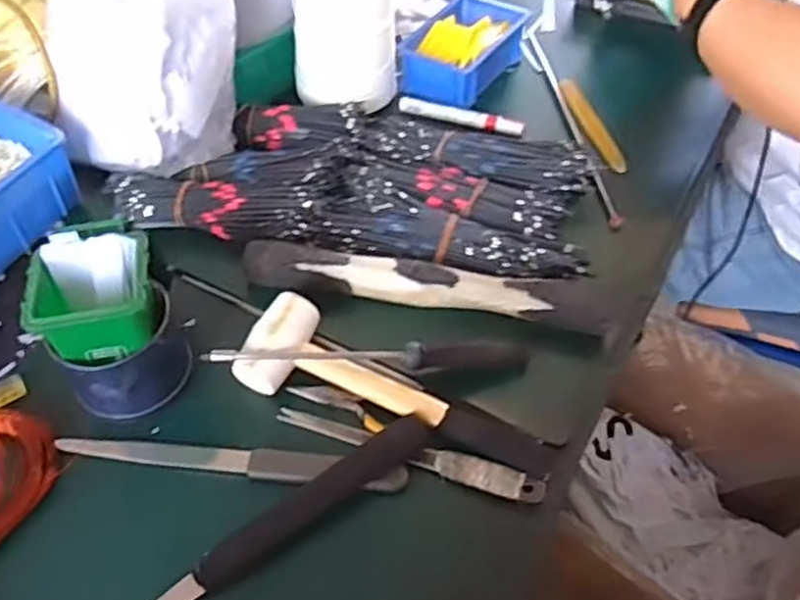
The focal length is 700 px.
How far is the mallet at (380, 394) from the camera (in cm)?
54.6
